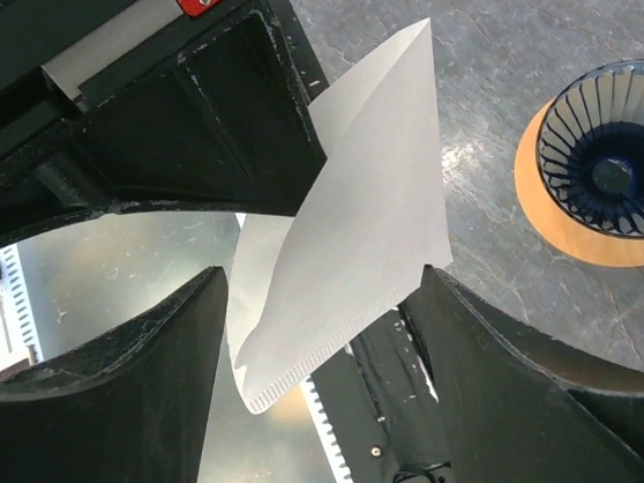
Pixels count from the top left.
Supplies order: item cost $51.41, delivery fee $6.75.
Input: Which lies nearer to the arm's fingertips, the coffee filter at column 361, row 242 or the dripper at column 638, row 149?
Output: coffee filter
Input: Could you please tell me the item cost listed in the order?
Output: $51.41
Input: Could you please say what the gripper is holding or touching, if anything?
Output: It is holding a folded white paper coffee filter.
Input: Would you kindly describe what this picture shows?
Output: A black gripper is seen close up with a folded white paper piece, above a grey surface where a ribbed, dark blue see-through vessel with a wood-coloured base stands.
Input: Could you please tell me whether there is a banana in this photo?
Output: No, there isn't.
